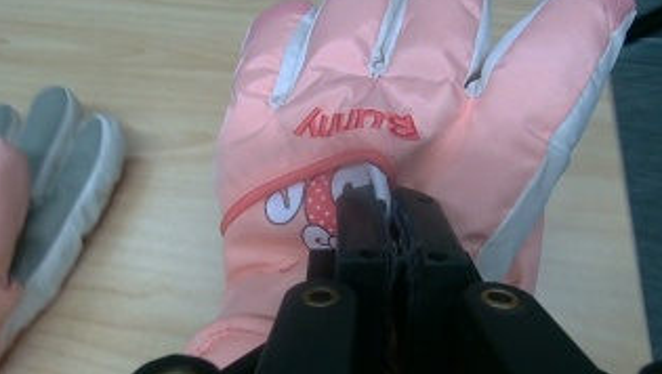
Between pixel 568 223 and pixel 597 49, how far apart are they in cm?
13.2

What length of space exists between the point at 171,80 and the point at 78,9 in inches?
4.27

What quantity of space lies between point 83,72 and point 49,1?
0.086 meters

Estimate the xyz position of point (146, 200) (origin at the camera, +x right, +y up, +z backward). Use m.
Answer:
(-0.098, -0.007, -0.243)

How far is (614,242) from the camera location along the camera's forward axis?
21.6 cm

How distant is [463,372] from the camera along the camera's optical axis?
0.074 meters

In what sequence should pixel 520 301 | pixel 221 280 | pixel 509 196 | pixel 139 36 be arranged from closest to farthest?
pixel 520 301 < pixel 509 196 < pixel 221 280 < pixel 139 36

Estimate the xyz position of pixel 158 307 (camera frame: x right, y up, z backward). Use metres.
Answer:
(-0.080, -0.057, -0.212)

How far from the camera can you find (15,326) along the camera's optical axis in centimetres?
19.6

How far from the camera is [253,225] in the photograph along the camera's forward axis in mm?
113

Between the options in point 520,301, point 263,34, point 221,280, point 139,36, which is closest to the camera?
point 520,301

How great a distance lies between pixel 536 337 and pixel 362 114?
0.210 feet

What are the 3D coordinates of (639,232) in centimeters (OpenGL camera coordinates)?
(59.1, -8.7, -85.7)

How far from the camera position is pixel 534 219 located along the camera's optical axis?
0.368 feet

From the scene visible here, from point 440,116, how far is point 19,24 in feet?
1.115

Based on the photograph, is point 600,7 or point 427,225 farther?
point 600,7

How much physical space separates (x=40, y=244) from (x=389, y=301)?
19.0cm

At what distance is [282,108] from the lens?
0.116m

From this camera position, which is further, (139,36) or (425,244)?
(139,36)

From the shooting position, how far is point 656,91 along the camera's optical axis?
3.363ft

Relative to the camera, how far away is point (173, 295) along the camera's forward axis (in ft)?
0.706

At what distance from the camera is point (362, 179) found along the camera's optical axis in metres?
0.104

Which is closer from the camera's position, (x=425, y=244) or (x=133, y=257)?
(x=425, y=244)
